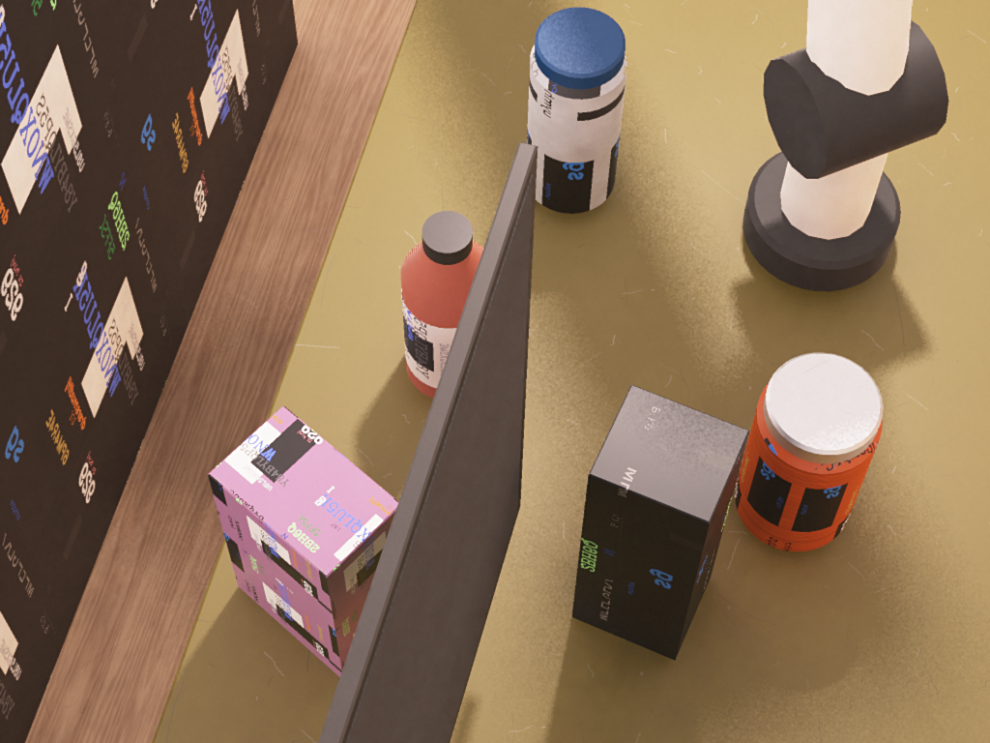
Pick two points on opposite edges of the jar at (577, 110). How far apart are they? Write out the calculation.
Physical size ~ 6.1 cm
Endpoints: (528, 108), (621, 112)
Size in pixels = sqrt((621 - 528)**2 + (112 - 108)**2) = 93 px
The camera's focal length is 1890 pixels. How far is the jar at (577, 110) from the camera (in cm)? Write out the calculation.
Depth = focal length * physical size / size in pixels = 1890 * 6.1 / 93 = 124.0 cm
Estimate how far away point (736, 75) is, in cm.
136.9
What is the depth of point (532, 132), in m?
1.250
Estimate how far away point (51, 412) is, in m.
1.854
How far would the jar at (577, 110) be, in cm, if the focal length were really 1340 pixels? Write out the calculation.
Depth = focal length * physical size / size in pixels = 1340 * 6.1 / 93 = 87.9 cm
